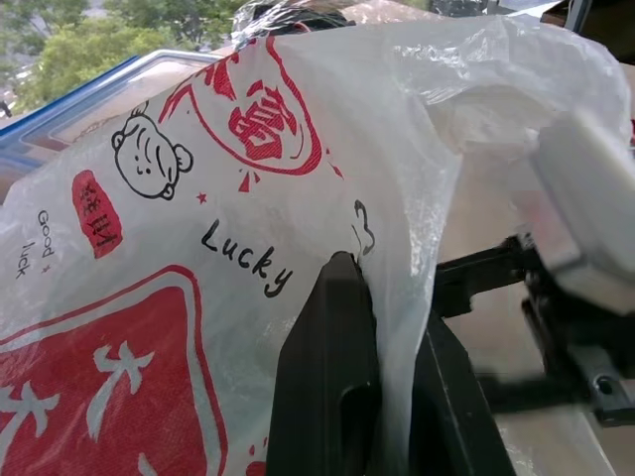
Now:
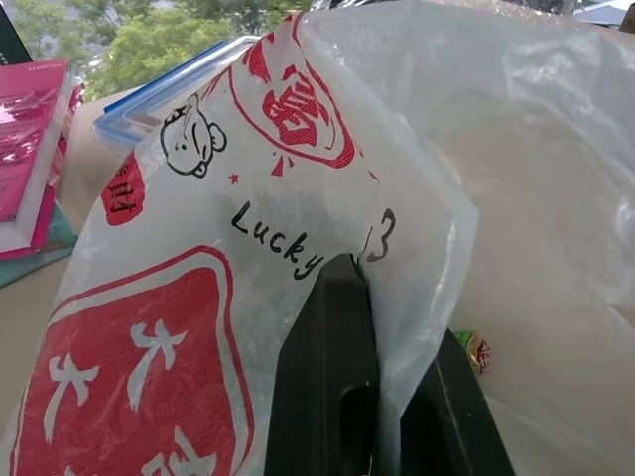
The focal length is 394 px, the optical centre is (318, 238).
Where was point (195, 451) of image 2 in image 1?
out of view
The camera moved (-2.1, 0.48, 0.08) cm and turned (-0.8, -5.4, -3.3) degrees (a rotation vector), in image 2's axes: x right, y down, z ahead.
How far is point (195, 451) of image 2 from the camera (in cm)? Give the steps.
Same point in image 1: out of view, so can't triangulate
Depth ≈ 10.6 cm
